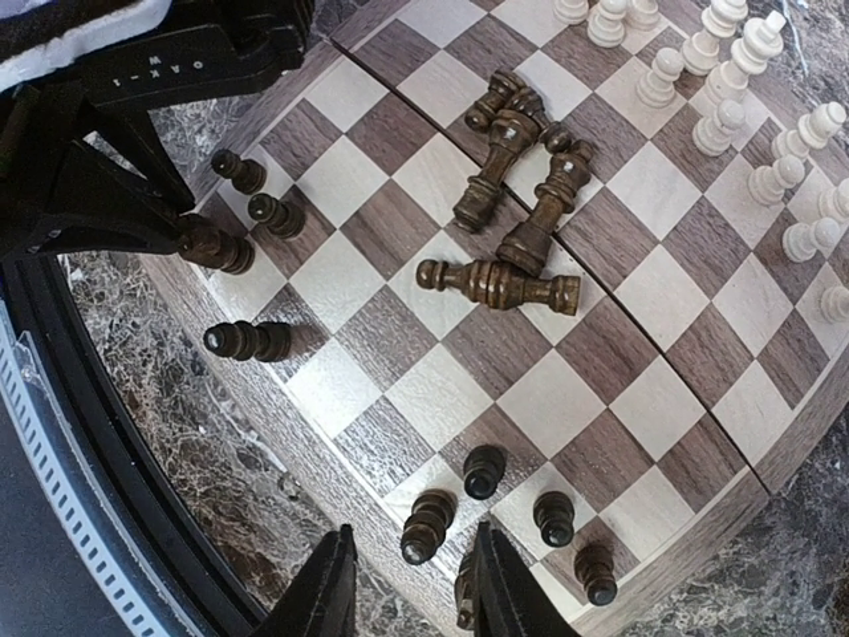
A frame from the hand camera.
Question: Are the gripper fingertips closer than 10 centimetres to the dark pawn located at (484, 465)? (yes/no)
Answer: Yes

